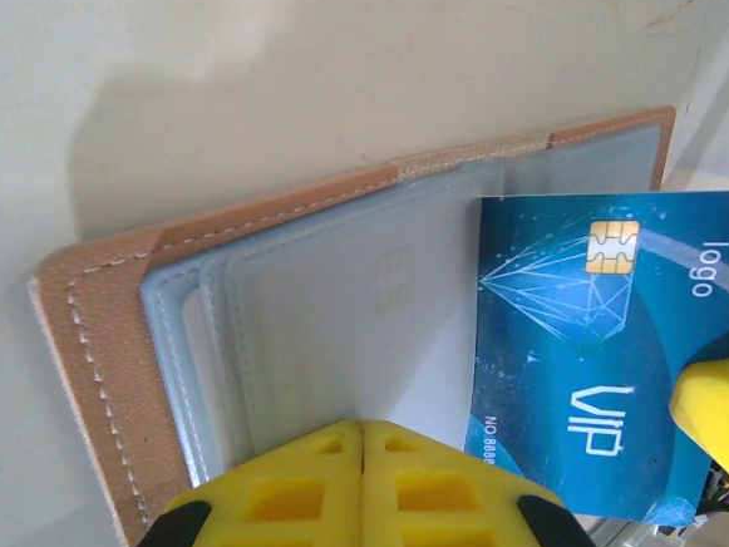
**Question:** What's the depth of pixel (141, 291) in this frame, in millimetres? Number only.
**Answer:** 64

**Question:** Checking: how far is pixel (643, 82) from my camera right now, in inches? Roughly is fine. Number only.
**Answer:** 5

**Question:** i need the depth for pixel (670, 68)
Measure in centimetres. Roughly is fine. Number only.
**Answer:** 14

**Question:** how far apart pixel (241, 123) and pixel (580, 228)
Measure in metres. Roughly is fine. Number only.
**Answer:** 0.06

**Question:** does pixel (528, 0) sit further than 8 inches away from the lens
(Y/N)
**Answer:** N.

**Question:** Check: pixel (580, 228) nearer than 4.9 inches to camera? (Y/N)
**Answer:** Y.

